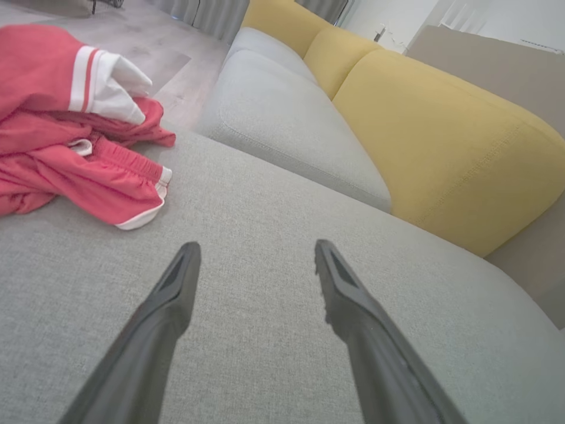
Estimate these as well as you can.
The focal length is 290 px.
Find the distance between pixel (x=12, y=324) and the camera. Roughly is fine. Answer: 17 cm.
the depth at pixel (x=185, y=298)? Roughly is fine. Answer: 9 cm.
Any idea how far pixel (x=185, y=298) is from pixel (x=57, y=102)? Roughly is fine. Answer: 24 cm.
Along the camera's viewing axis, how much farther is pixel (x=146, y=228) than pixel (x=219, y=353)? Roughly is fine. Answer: 4 cm.
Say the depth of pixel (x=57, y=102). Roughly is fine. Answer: 22 cm.
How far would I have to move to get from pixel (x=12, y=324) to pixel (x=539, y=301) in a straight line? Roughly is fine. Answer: 100 cm.
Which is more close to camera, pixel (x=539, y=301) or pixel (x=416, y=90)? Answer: Pixel (x=539, y=301).
